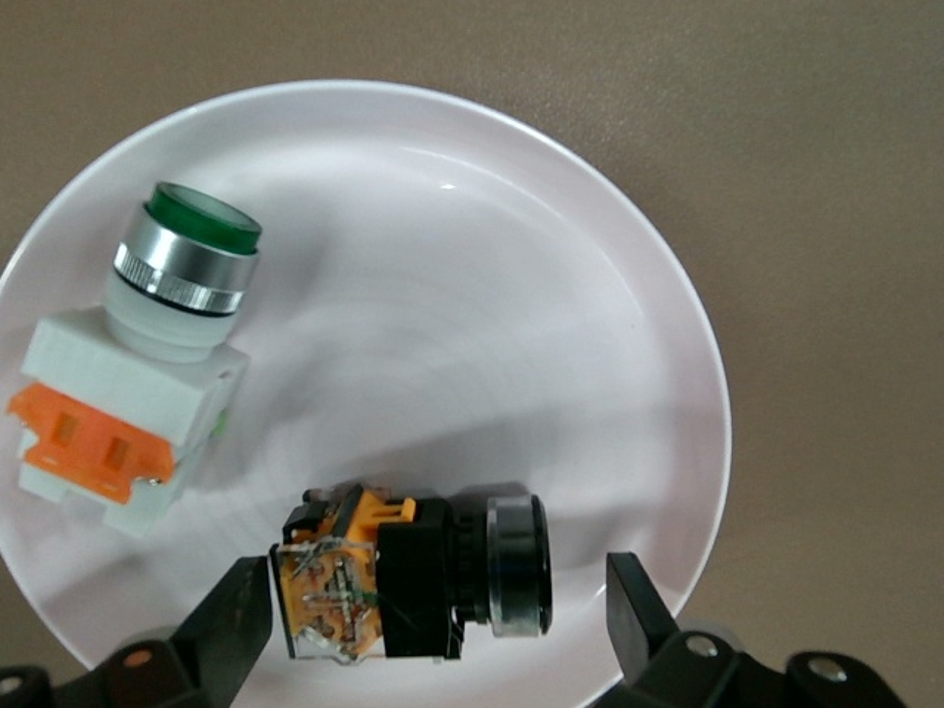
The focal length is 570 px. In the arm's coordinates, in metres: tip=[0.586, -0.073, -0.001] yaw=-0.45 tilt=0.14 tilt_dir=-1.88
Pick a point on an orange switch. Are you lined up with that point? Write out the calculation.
Orange switch: at (407, 577)
Spot straight below the gripper: (437, 564)
Offset right in the image ≈ -0.006 m
Offset up in the image ≈ 0.013 m, after correcting for the viewing angle (in raw pixels, the point is below the landing spot)
Image right, in the arm's axes = (cos(yaw), sin(yaw)) = (cos(-0.45), sin(-0.45)) = (0.900, -0.435)
Image up, in the arm's axes = (-sin(yaw), cos(yaw)) = (0.435, 0.900)
Move = offset right · image right + offset up · image up = -0.006 · (0.900, -0.435) + 0.013 · (0.435, 0.900) = (0.000, 0.014) m
Target = tip + move = (0.586, -0.073) + (0.000, 0.014) = (0.586, -0.059) m
Distance to move = √(0.000² + 0.014²) = 0.014 m
Lined up (within 0.02 m)? 0.014 < 0.02, so yes
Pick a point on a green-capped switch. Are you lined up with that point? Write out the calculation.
Green-capped switch: at (139, 369)
Spot straight below the gripper: (437, 564)
Offset right in the image ≈ -0.061 m
Offset up in the image ≈ 0.066 m
Image right, in the arm's axes = (cos(yaw), sin(yaw)) = (cos(-0.45), sin(-0.45)) = (0.900, -0.435)
Image up, in the arm's axes = (-sin(yaw), cos(yaw)) = (0.435, 0.900)
Move = offset right · image right + offset up · image up = -0.061 · (0.900, -0.435) + 0.066 · (0.435, 0.900) = (-0.026, 0.086) m
Target = tip + move = (0.586, -0.073) + (-0.026, 0.086) = (0.560, 0.013) m
Distance to move = √((-0.026)² + 0.086²) = 0.090 m
Lined up (within 0.02 m)? 0.090 ≥ 0.02, so no
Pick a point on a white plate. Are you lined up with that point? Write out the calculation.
White plate: at (590, 297)
Spot straight below the gripper: (437, 564)
Offset right in the image ≈ 0.041 m
Offset up in the image ≈ 0.076 m
Image right, in the arm's axes = (cos(yaw), sin(yaw)) = (cos(-0.45), sin(-0.45)) = (0.900, -0.435)
Image up, in the arm's axes = (-sin(yaw), cos(yaw)) = (0.435, 0.900)
Move = offset right · image right + offset up · image up = 0.041 · (0.900, -0.435) + 0.076 · (0.435, 0.900) = (0.070, 0.051) m
Target = tip + move = (0.586, -0.073) + (0.070, 0.051) = (0.656, -0.022) m
Distance to move = √(0.070² + 0.051²) = 0.087 m
Lined up (within 0.02 m)? 0.087 ≥ 0.02, so no
